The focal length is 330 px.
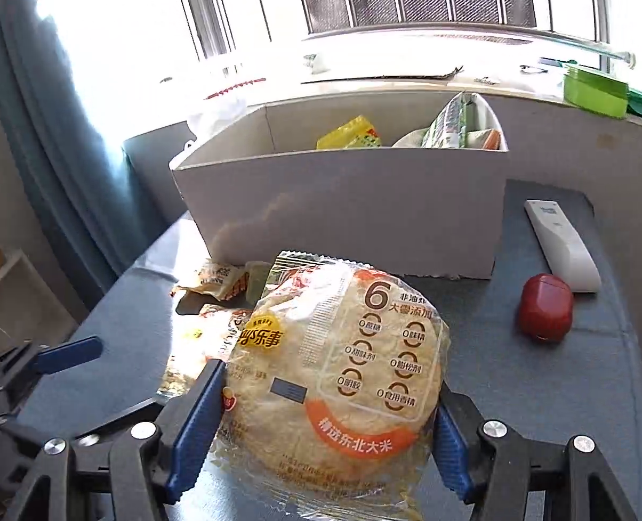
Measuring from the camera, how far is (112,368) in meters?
0.26

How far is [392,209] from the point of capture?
0.834 feet

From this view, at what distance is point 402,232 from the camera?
0.27 m

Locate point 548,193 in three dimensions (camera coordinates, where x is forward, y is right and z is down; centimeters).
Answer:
(35.8, 30.5, -9.5)

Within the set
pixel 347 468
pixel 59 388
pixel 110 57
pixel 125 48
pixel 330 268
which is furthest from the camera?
pixel 125 48

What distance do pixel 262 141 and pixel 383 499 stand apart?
0.43m

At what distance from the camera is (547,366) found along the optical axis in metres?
0.19

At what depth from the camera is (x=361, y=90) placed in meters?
0.41

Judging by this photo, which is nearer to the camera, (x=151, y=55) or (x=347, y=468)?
(x=347, y=468)

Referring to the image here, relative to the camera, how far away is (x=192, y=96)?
2.654 ft

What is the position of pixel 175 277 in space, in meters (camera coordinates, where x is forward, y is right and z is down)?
(0.353, -0.167, 0.018)

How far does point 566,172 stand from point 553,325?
0.933 feet

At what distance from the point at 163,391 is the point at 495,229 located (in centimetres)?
30.1

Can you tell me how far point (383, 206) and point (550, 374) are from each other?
183 millimetres

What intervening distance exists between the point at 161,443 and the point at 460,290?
0.839 ft

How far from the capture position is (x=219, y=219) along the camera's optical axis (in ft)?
1.03

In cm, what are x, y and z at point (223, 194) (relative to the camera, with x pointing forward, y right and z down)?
(29.3, -9.0, -6.2)

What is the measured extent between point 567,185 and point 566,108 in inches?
4.45

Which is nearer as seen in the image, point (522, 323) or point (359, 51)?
point (522, 323)

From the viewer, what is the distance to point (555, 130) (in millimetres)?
326

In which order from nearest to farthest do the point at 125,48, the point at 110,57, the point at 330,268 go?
the point at 330,268, the point at 110,57, the point at 125,48

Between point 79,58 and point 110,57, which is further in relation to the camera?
point 110,57

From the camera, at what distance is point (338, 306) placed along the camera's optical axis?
110 millimetres
